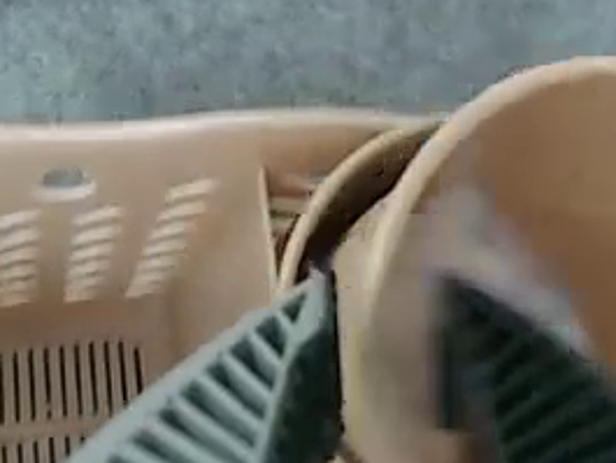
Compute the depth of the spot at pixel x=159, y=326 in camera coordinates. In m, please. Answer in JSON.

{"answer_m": 0.294}

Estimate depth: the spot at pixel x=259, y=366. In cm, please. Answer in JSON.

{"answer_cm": 11.9}

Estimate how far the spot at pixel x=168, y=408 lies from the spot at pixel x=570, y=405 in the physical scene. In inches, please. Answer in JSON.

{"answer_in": 1.6}

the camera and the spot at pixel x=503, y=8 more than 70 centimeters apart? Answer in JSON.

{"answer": false}

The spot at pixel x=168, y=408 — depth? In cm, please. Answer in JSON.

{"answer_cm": 10.9}

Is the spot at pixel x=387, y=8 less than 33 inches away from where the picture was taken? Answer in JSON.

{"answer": true}

